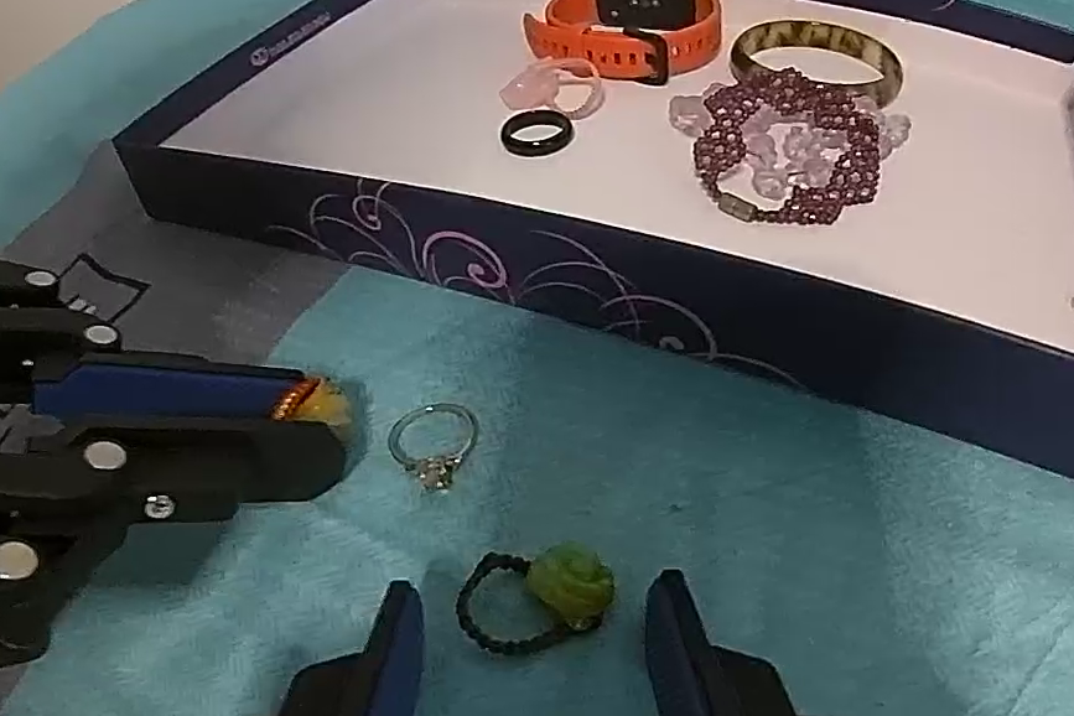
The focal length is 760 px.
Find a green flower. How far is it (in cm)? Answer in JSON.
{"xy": [563, 576], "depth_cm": 12.4}
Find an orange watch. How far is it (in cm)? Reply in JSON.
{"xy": [632, 40], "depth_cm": 23.0}
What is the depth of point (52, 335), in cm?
12.9
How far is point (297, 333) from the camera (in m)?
0.186
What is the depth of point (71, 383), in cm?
12.6
